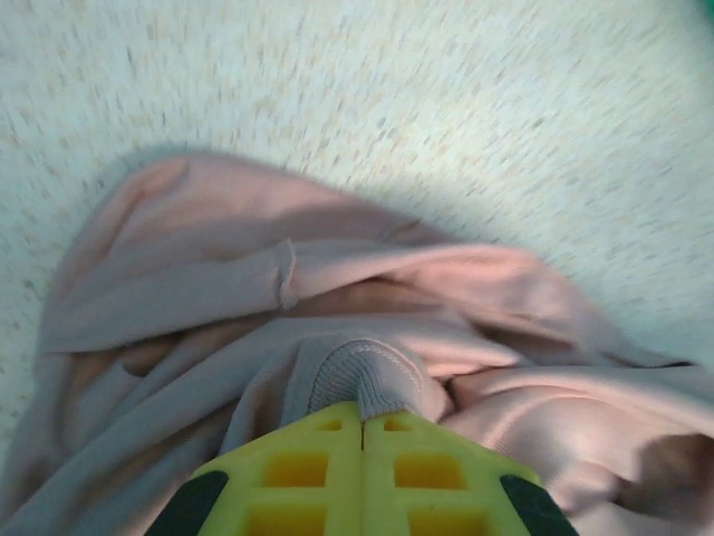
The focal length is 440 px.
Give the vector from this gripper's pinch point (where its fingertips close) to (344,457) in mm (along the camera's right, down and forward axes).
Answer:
(-3, -4, -25)

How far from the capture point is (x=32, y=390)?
7.09 inches

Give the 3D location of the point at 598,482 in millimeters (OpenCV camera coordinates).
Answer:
(93, 83, 166)

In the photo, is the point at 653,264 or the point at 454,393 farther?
the point at 653,264

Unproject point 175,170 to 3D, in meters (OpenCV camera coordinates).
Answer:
(-0.082, -0.044, 0.196)

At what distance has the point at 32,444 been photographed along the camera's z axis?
0.498 feet

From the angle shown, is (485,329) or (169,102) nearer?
(485,329)

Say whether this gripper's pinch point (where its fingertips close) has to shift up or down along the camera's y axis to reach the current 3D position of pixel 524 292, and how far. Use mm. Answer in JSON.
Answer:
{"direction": "up", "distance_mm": 23}

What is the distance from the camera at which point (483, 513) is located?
5.6 centimetres

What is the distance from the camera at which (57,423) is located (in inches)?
6.07

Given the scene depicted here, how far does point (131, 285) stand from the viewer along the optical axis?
17.3 centimetres

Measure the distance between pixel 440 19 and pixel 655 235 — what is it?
0.200m

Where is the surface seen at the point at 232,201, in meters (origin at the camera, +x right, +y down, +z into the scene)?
(-0.058, -0.031, 0.203)

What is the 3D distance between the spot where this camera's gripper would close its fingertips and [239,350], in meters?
0.070

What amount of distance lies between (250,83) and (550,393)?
0.213 meters

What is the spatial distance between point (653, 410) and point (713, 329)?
0.507ft

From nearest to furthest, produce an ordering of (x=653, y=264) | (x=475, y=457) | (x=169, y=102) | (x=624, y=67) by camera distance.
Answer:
(x=475, y=457)
(x=169, y=102)
(x=653, y=264)
(x=624, y=67)

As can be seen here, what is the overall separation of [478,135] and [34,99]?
0.238 m

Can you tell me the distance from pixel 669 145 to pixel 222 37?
1.009ft

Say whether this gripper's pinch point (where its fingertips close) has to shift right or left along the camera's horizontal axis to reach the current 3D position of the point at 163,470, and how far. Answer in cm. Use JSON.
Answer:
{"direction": "left", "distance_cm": 6.3}

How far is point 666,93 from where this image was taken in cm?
31.8

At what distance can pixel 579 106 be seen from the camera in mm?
293

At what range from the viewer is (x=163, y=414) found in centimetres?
13.9

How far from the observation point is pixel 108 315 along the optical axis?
165mm

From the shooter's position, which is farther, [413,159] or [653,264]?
[653,264]

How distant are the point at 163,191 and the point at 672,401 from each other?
0.754 feet

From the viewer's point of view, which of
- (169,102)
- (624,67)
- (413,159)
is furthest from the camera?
(624,67)
